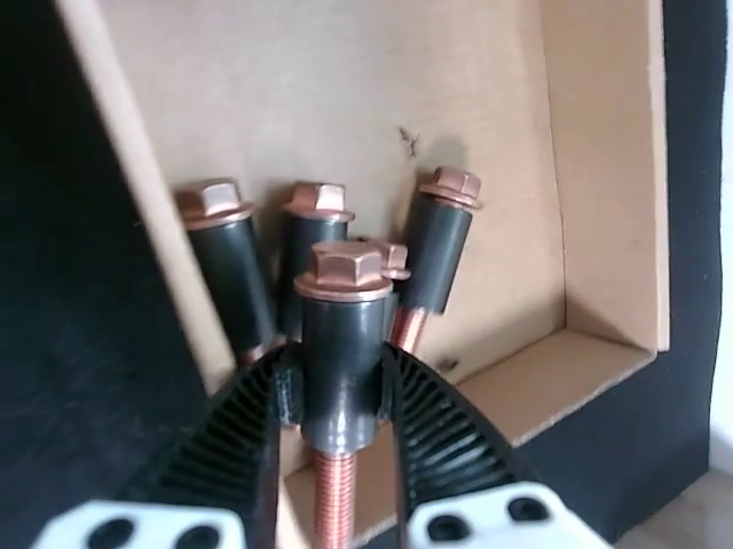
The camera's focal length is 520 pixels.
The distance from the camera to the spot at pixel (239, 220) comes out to 141 mm.
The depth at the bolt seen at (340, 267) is 115 mm.
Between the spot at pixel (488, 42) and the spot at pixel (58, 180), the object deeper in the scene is the spot at pixel (488, 42).
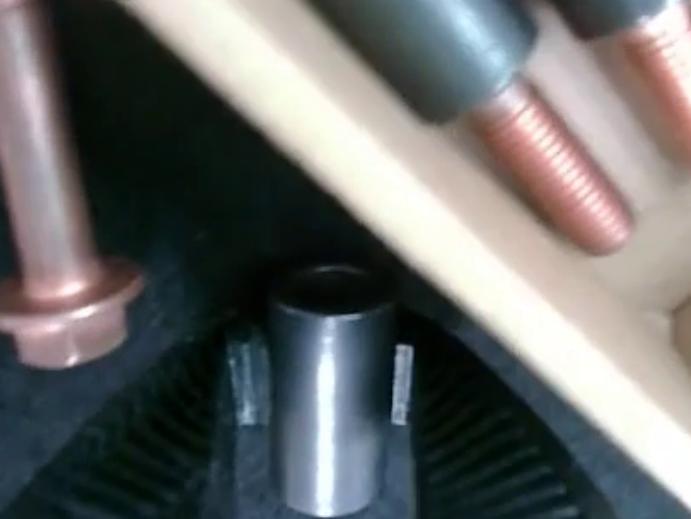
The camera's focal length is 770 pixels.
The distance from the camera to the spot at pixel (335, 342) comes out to 105 mm.
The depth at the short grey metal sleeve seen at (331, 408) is 109 mm.
